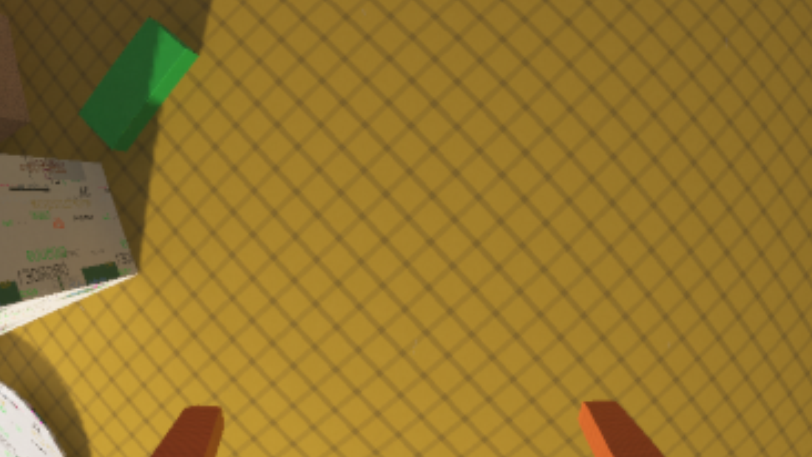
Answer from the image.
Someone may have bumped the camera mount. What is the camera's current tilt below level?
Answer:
85 deg
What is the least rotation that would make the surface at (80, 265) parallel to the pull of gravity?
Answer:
0 deg
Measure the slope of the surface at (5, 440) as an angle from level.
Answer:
0 deg
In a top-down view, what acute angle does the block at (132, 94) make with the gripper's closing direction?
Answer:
49 deg
